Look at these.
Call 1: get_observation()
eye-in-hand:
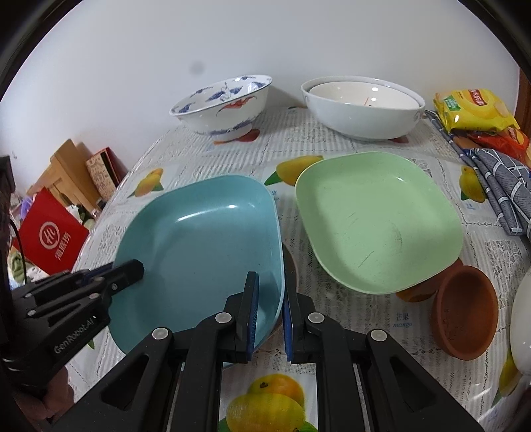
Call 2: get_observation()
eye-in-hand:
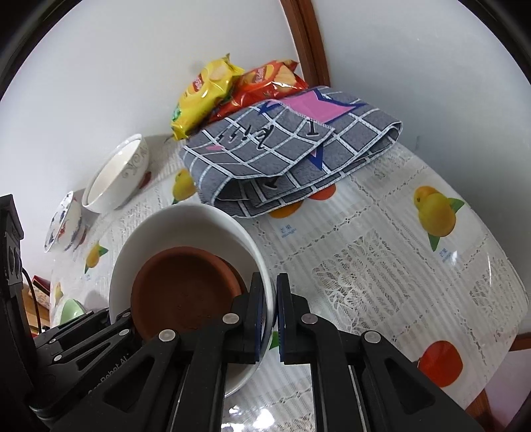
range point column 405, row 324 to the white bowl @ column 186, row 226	19.5 cm.
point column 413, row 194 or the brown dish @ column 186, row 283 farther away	Point column 413, row 194.
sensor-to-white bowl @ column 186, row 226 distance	13.3 cm.
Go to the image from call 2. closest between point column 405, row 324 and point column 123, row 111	Point column 405, row 324.
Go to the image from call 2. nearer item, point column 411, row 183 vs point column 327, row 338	Point column 327, row 338.
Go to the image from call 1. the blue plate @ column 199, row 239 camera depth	16.3 cm.
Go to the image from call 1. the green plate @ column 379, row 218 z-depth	17.4 cm.
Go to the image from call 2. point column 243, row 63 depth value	37.9 cm.
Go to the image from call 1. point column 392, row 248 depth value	15.3 cm.
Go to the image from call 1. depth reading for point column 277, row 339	13.1 cm.
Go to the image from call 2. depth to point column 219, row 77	27.5 cm.
